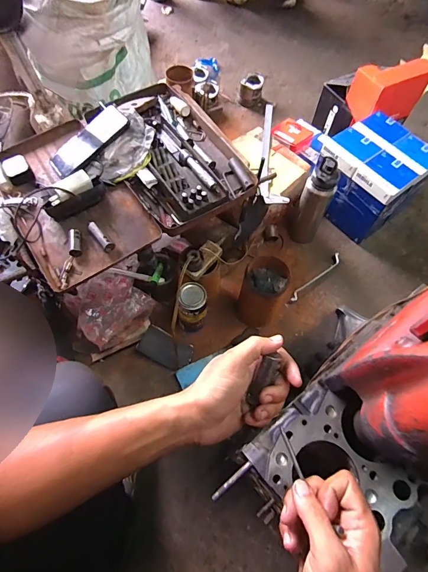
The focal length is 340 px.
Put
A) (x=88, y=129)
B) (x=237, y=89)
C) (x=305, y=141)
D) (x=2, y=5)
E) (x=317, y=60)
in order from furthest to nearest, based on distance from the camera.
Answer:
(x=317, y=60) → (x=237, y=89) → (x=305, y=141) → (x=88, y=129) → (x=2, y=5)

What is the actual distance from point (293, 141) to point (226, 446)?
0.86 metres

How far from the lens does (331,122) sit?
1160mm

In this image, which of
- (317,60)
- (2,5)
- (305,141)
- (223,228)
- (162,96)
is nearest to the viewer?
(2,5)

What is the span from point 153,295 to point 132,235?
0.31 metres

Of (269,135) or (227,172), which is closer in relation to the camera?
(227,172)

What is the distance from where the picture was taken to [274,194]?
0.89m

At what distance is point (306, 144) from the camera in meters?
1.08

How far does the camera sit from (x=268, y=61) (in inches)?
57.15

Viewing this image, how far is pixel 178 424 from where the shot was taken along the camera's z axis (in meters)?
0.32

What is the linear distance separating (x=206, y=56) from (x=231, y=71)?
16.6 cm

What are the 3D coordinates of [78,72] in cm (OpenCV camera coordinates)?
(-32.9, -51.9, 83.1)

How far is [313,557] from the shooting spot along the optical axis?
26.9 centimetres

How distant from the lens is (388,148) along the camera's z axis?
93.5 centimetres

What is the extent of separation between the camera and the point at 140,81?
3.147 feet

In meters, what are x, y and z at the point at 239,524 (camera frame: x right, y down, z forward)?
(0.054, 0.496, 0.711)

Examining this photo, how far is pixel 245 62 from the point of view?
143.9 centimetres

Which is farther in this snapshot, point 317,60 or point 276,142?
point 317,60

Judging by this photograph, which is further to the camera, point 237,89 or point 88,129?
point 237,89

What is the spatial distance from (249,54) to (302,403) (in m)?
1.49

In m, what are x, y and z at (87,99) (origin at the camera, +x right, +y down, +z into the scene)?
(-0.329, -0.486, 0.890)

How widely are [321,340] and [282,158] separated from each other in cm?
51.6

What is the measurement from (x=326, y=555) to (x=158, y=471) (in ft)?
1.88
